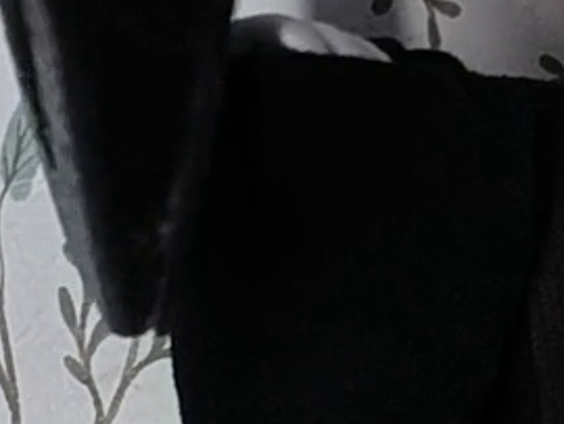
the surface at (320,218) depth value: 7.0 cm
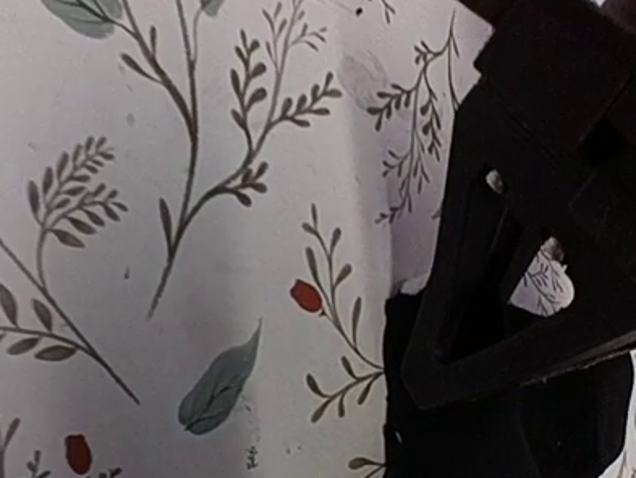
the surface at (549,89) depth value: 7.6 cm
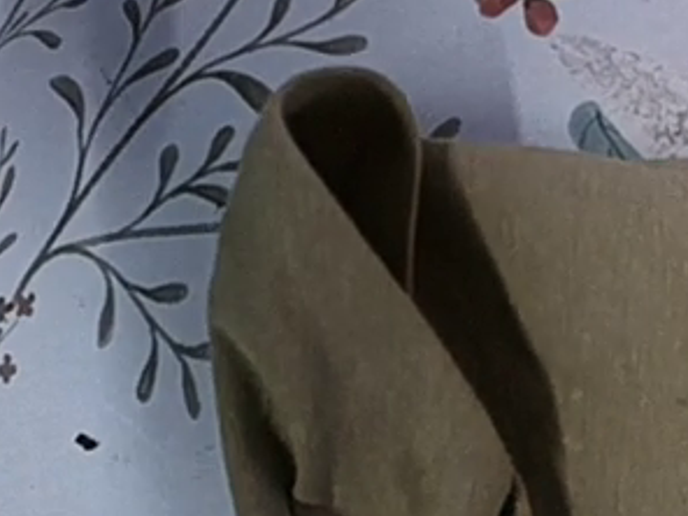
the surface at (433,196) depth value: 9.9 cm
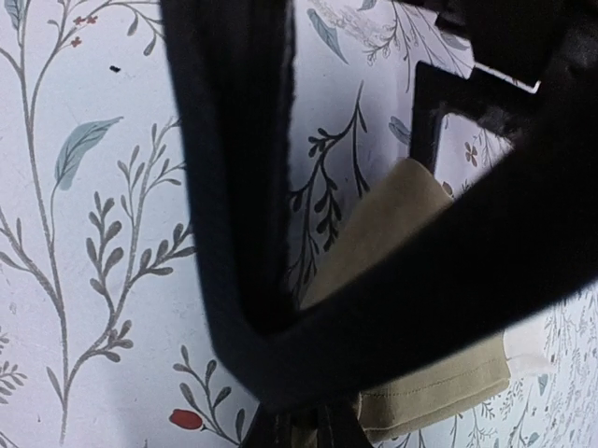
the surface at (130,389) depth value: 7.7 cm
